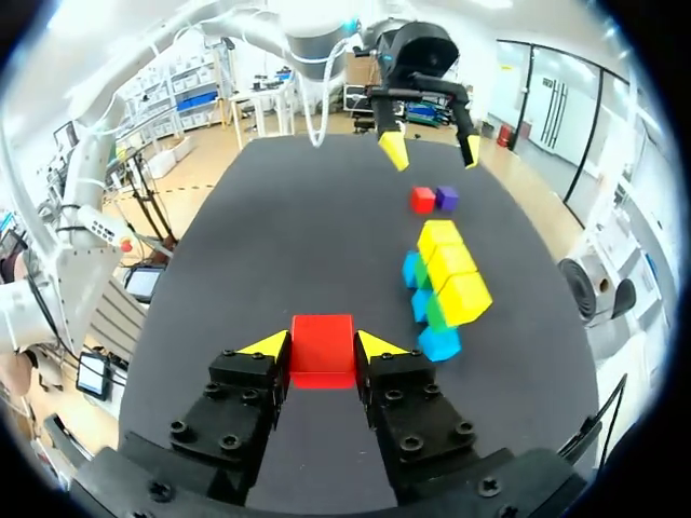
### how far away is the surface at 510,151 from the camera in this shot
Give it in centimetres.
I'd say 274.4cm.

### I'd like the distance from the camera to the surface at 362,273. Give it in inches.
Maybe 10.7in.

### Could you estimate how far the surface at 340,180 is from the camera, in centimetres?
Estimated at 41.1cm.

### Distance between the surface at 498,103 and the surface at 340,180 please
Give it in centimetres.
About 481.6cm.

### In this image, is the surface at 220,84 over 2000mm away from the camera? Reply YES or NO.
YES

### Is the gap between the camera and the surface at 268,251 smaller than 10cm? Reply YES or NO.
NO

